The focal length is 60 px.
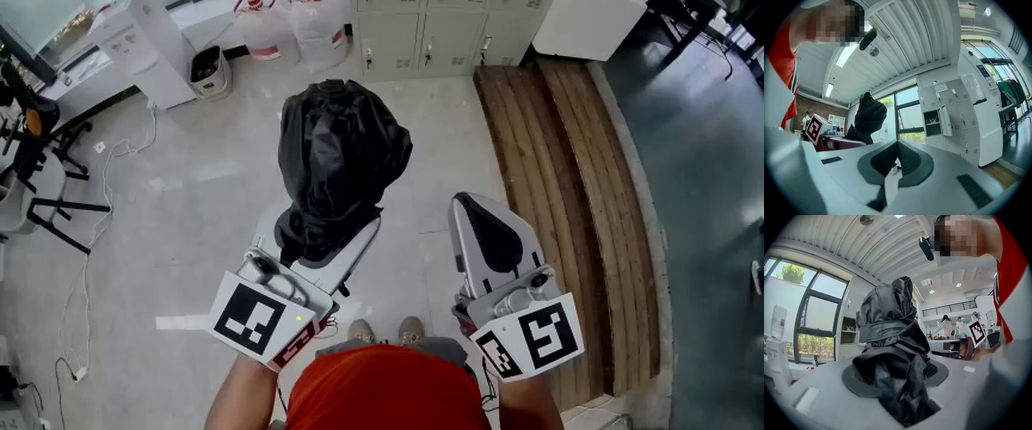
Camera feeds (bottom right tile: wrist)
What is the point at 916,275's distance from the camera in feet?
5.691

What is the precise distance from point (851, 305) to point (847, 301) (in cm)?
9.3

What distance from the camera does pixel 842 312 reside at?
29.69 inches

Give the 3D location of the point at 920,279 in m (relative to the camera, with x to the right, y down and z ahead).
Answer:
(0.763, -1.417, 1.834)

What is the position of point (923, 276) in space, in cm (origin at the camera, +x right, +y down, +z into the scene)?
(81.4, -145.9, 167.3)

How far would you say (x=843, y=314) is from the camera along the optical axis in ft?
2.520

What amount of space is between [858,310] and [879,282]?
1542 millimetres

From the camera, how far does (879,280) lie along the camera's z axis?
196.0cm

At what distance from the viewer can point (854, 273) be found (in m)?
1.279

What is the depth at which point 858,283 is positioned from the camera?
143.8cm

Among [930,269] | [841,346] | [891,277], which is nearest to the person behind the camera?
[841,346]

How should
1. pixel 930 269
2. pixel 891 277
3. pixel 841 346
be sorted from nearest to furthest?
pixel 841 346
pixel 930 269
pixel 891 277

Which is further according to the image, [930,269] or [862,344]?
[930,269]

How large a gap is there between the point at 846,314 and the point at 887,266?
1.708 meters

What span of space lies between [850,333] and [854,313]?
0.480 meters

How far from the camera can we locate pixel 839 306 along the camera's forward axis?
3.886 feet

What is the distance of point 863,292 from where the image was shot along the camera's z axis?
155.4 cm

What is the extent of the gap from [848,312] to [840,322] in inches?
7.85

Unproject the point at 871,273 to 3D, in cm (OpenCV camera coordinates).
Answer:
(-84.3, -152.6, 162.2)

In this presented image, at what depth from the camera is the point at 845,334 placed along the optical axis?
1.016 metres

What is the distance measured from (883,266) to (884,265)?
0.032 m

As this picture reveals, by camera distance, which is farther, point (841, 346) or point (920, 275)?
point (920, 275)
